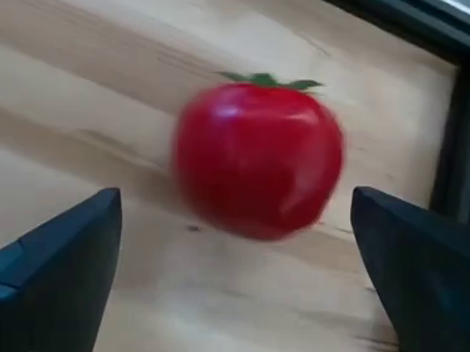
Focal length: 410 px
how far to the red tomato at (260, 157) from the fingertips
The red tomato at (260, 157) is 4.7 cm away.
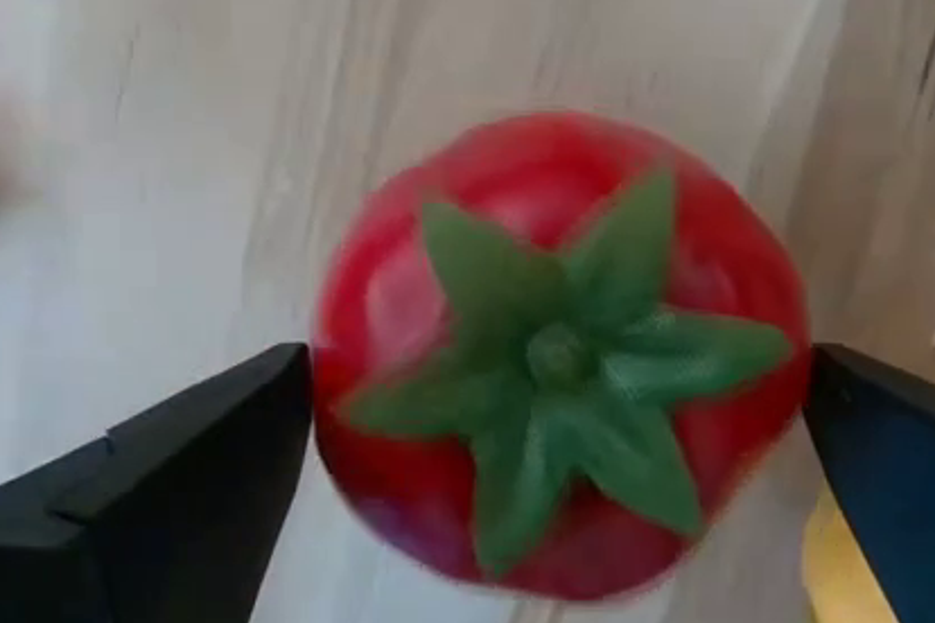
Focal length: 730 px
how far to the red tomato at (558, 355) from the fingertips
The red tomato at (558, 355) is 3.7 cm away.
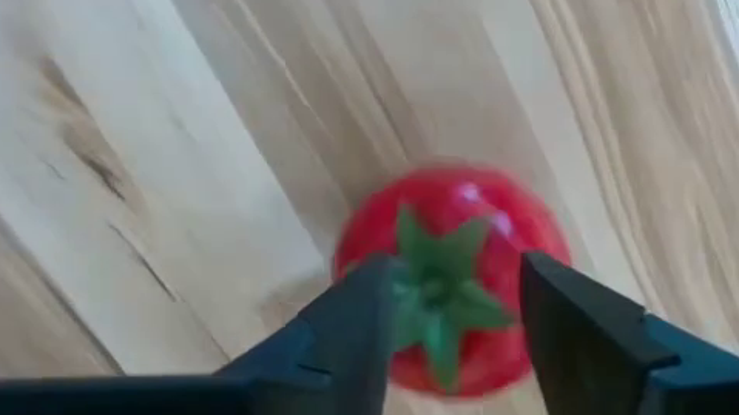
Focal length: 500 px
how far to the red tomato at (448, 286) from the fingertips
The red tomato at (448, 286) is 1.0 cm away.
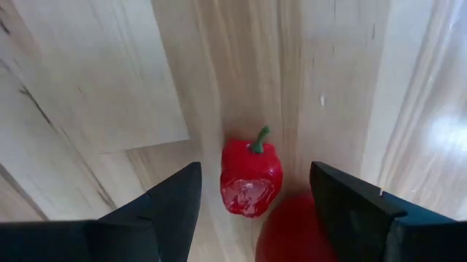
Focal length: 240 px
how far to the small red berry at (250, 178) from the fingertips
The small red berry at (250, 178) is 0.9 cm away.
